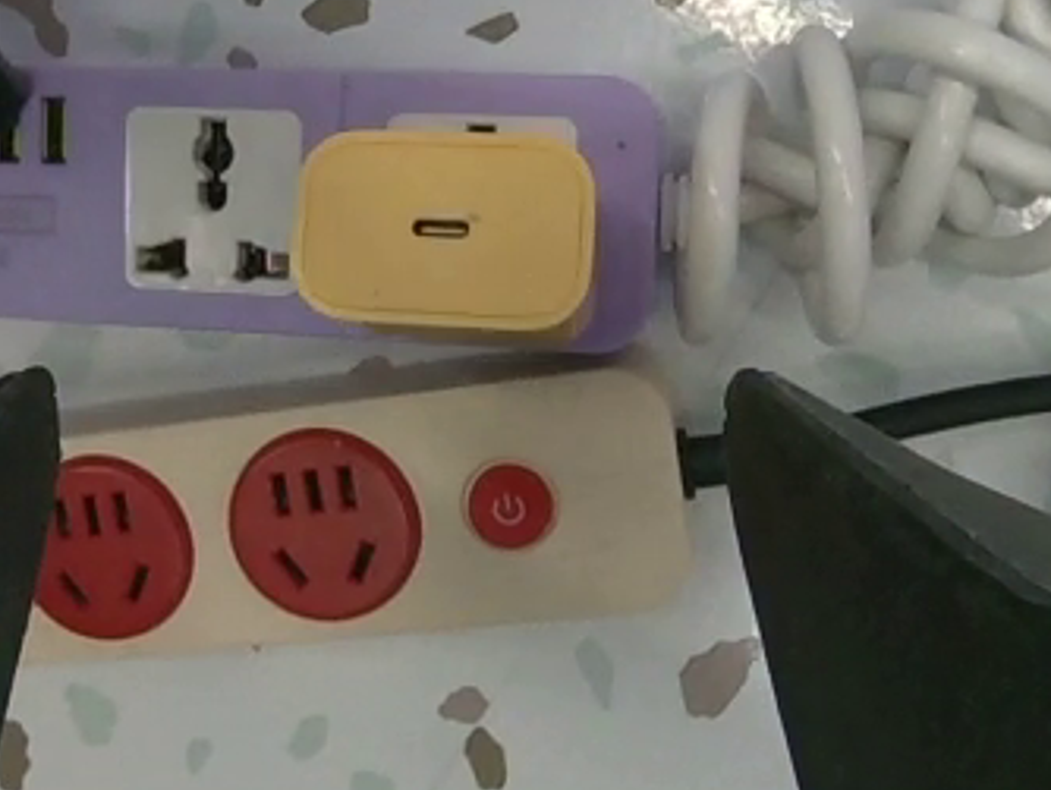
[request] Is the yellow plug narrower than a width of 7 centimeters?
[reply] Yes
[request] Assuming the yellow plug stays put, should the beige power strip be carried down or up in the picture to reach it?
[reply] Up
